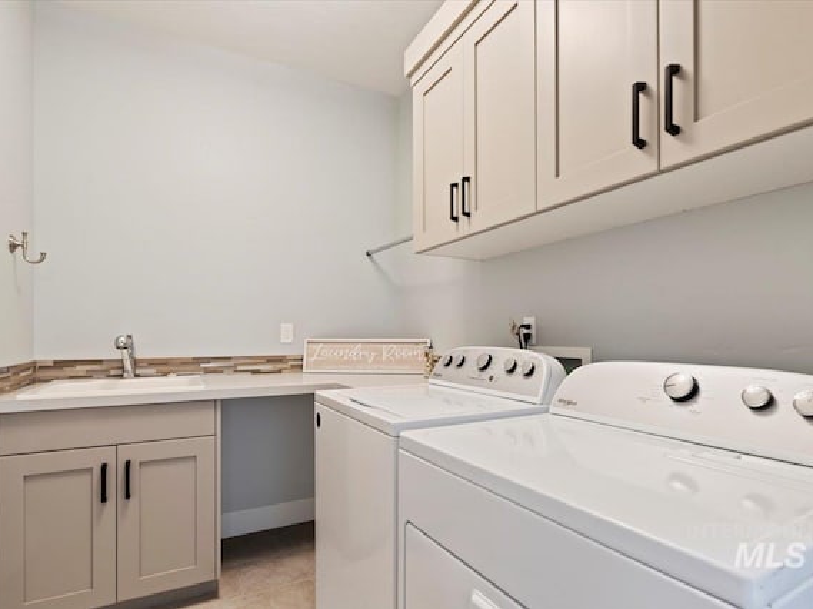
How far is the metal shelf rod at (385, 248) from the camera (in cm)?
284.2
